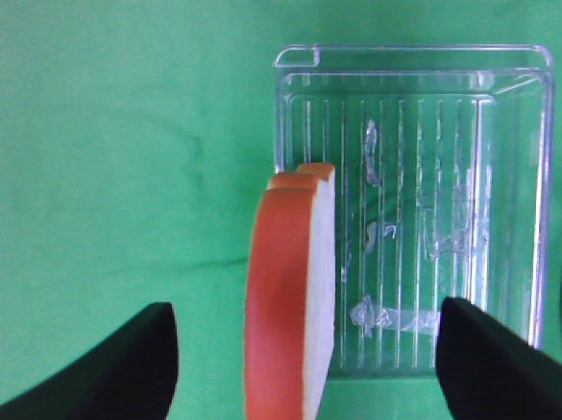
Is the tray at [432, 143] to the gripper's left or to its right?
right
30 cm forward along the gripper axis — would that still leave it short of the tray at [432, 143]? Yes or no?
no
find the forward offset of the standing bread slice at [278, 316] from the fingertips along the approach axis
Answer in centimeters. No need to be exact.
2 cm
